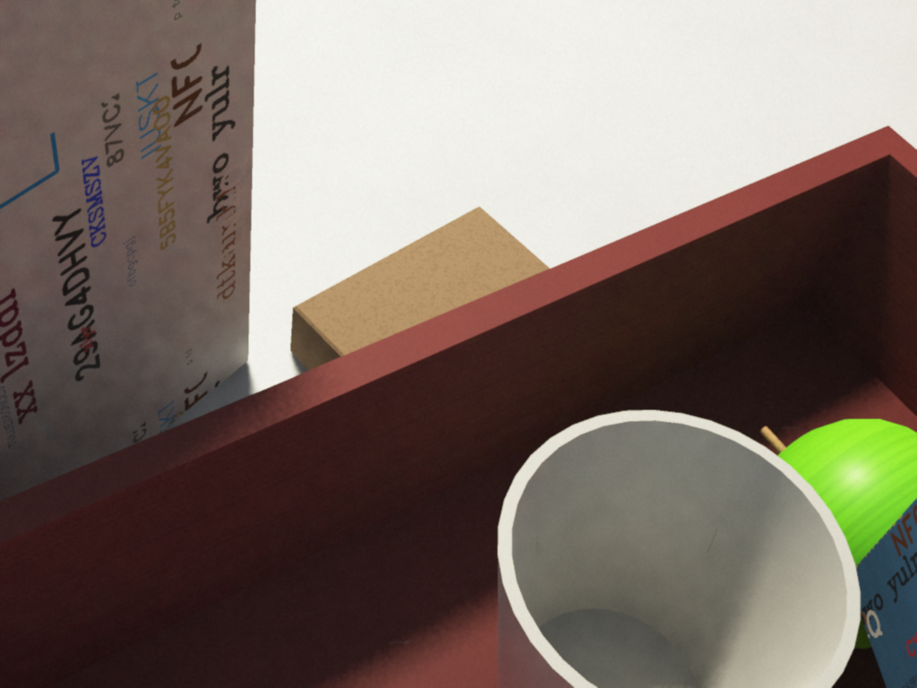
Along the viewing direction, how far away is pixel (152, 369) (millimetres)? 353 mm
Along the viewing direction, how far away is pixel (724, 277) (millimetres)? 384 mm
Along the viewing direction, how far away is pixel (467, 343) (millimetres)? 321 mm
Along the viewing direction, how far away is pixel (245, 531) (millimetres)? 325 mm
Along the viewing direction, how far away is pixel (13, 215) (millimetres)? 269 mm
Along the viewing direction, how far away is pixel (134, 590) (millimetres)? 314 mm
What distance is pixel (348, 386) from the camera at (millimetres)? 306 mm
